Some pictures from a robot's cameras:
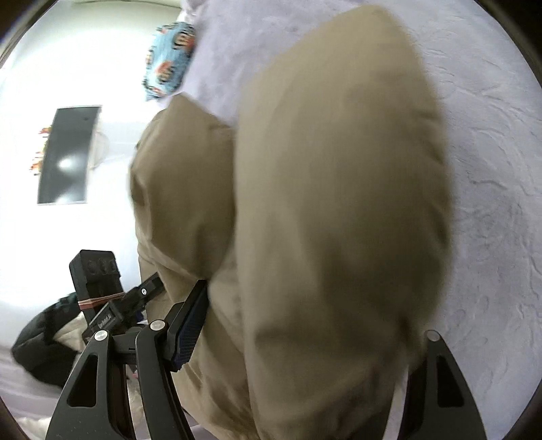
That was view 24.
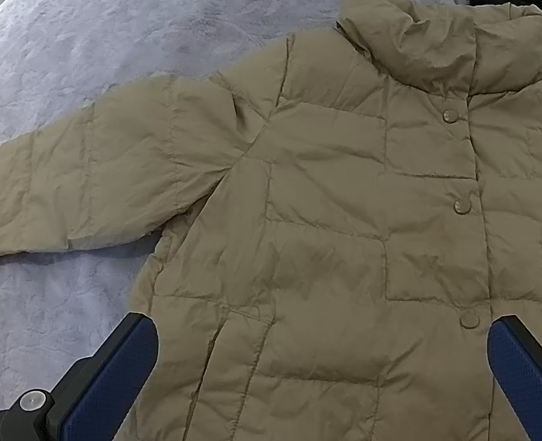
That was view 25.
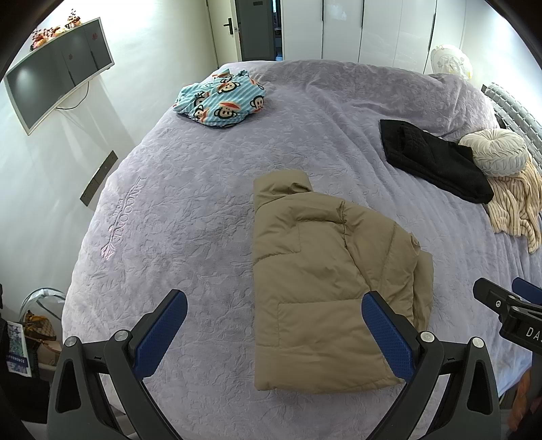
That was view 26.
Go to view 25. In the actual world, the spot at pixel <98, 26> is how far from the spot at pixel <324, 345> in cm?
53.2cm
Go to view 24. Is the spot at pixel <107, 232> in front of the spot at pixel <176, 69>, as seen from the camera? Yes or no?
No
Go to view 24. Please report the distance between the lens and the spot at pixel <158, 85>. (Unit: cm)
47.5cm
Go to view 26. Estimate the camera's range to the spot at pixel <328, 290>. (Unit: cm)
28.6cm
